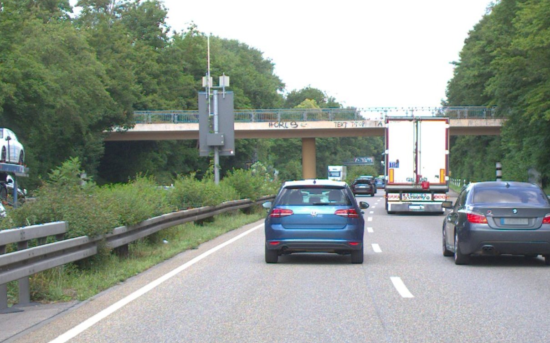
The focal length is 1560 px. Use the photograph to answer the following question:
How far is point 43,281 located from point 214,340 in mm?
3399

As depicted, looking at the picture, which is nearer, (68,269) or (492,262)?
(68,269)

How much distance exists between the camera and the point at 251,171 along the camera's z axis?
201 ft

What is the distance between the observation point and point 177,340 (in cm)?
1513

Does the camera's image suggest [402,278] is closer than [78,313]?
No

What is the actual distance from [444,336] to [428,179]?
46900 mm

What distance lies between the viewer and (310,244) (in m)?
25.6

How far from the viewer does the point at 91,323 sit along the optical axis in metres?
16.8

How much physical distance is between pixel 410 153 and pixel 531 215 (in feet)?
122

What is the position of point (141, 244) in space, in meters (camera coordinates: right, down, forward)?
(-2.25, 1.22, 26.44)

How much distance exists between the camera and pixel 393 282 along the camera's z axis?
77.5ft

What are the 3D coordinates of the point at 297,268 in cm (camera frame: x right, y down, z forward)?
(39, 165, 2689)

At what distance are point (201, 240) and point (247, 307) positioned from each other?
58.6ft

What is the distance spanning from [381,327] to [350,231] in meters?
9.25

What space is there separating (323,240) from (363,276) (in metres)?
1.24

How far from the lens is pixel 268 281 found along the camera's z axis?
23838mm

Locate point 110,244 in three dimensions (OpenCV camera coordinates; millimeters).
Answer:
(-2407, 1054, 22854)

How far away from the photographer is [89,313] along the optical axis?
18216 mm

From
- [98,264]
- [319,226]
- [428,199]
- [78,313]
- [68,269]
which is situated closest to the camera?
[78,313]

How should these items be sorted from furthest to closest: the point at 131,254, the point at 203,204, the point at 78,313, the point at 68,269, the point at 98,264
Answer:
the point at 203,204
the point at 131,254
the point at 98,264
the point at 68,269
the point at 78,313

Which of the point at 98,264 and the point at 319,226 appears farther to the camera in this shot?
the point at 319,226

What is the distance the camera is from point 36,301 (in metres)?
19.4

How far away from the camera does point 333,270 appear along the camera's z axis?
86.2ft
